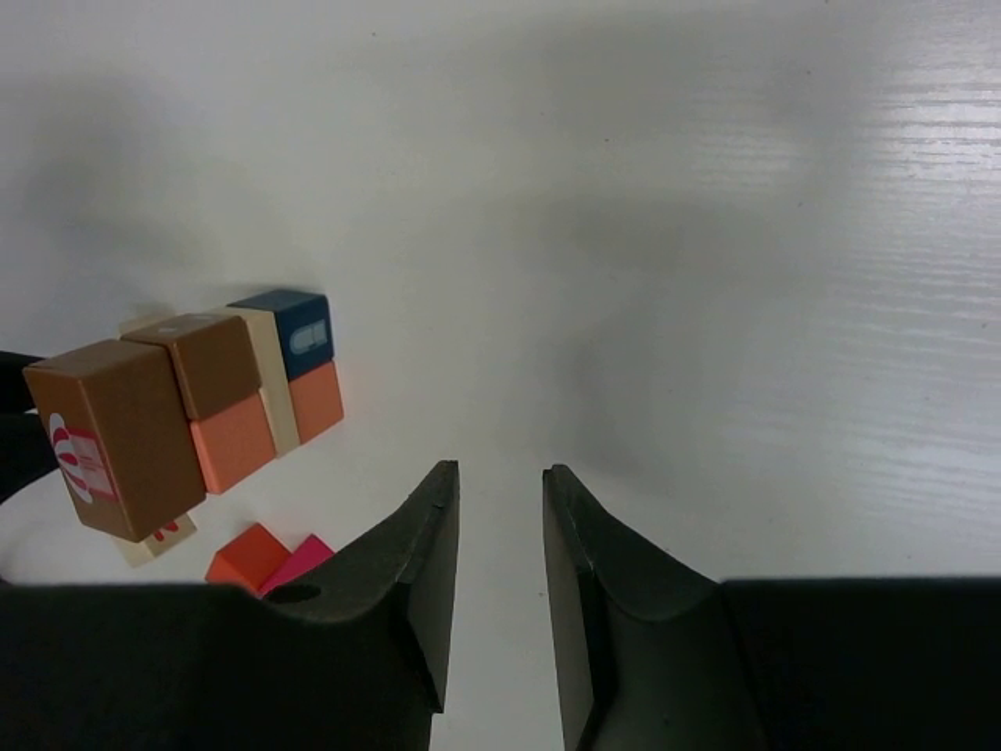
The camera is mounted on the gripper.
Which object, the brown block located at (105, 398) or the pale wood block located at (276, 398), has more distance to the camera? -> the pale wood block
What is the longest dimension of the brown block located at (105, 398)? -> 63 mm
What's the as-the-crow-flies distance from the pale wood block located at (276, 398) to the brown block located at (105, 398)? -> 66 mm
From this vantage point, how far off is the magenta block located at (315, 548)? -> 324 mm
